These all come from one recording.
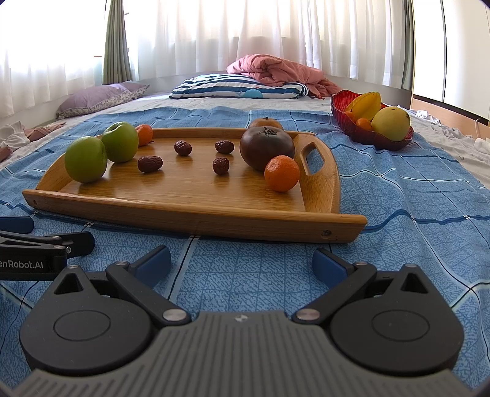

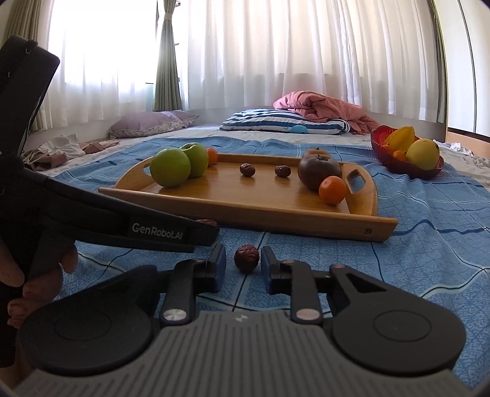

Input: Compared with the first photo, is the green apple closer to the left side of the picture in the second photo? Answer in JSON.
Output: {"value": "no"}
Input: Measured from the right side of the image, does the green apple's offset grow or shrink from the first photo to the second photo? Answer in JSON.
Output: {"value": "shrink"}
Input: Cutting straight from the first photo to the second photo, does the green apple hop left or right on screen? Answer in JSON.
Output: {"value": "right"}
